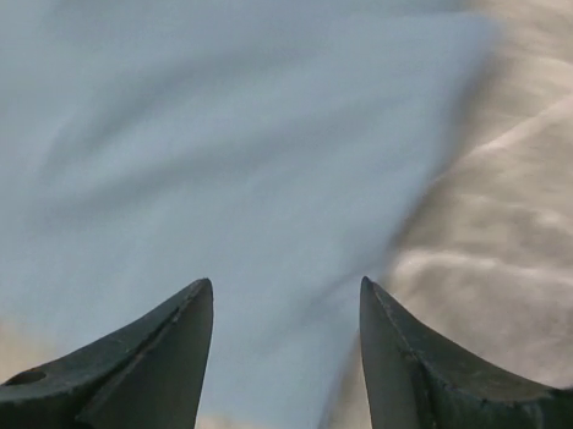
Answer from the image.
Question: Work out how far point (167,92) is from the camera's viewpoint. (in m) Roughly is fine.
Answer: 0.25 meters from the camera.

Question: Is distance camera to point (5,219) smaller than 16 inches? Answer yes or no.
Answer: Yes

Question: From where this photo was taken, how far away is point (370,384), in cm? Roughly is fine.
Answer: I'd say 12 centimeters.

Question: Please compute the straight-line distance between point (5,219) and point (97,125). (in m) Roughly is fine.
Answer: Straight line: 0.08 meters.

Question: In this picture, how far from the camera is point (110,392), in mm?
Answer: Estimated at 72 millimeters.

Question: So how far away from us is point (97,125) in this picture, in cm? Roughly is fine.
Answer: I'd estimate 26 centimeters.

